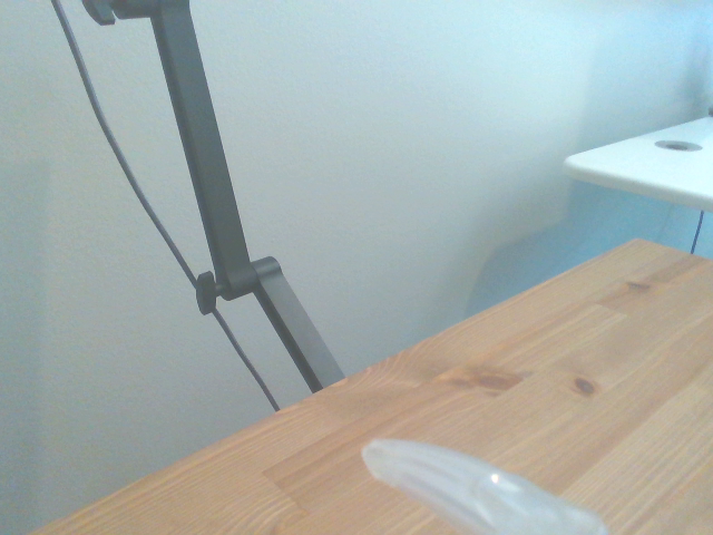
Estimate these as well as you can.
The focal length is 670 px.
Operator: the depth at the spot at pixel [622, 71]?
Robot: 114.5 cm
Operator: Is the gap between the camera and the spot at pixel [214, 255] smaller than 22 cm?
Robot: No
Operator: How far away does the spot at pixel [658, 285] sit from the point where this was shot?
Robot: 63.9 cm
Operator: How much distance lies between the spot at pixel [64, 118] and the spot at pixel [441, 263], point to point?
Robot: 58.0 cm
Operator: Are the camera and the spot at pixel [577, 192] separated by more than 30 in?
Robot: Yes
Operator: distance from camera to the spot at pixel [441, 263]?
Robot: 100.8 cm
